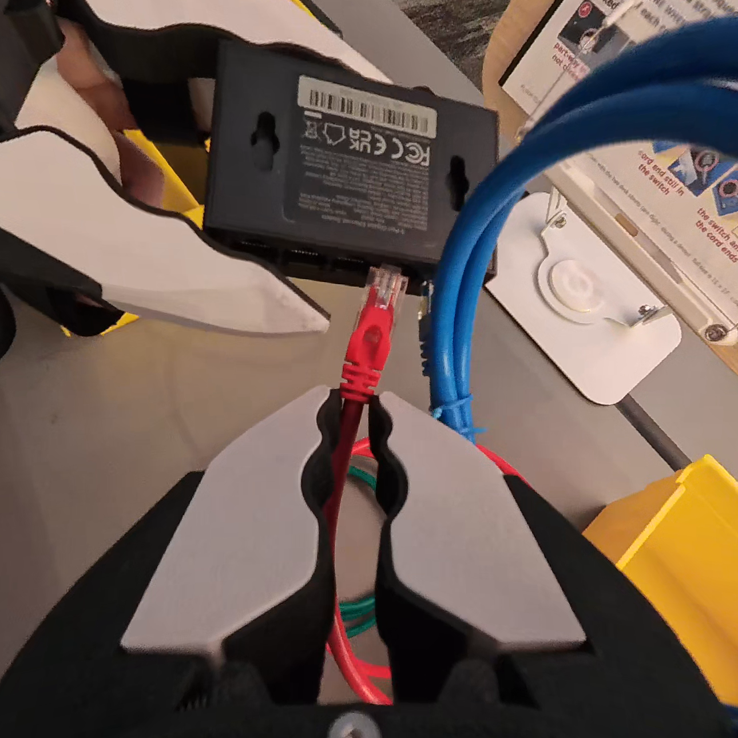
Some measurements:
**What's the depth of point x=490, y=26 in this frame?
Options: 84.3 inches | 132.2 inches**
84.3 inches

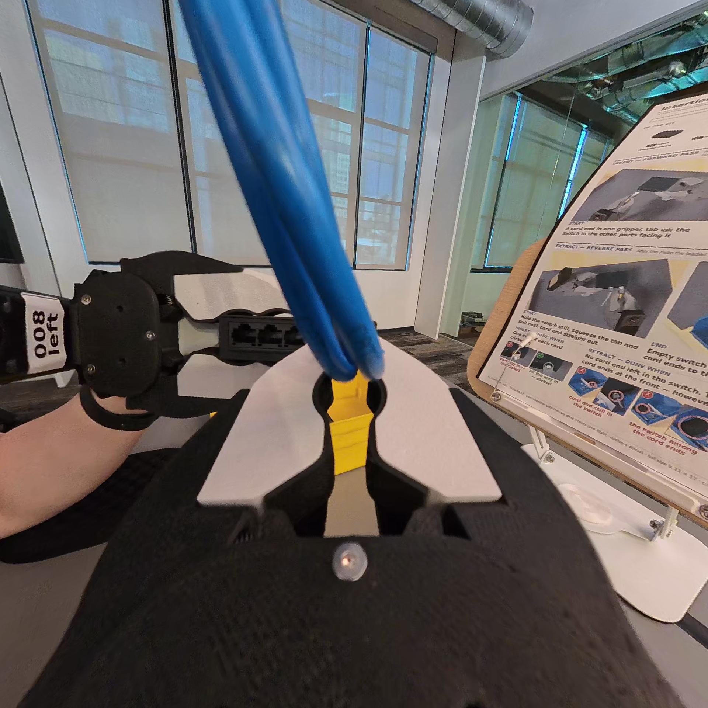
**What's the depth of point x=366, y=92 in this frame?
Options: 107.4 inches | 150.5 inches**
107.4 inches

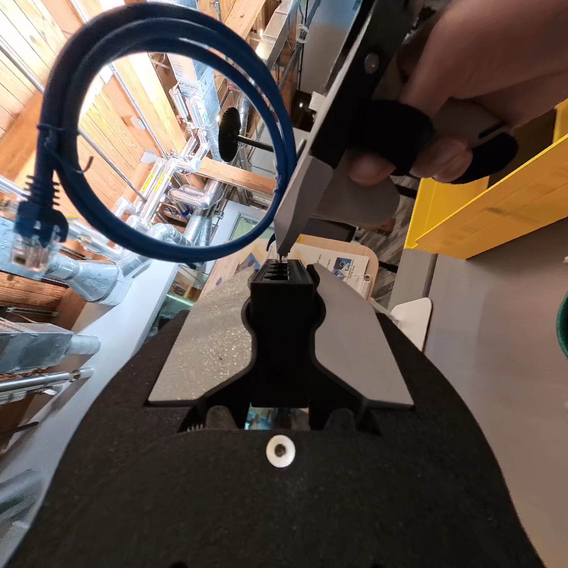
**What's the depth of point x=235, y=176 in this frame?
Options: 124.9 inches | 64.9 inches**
124.9 inches

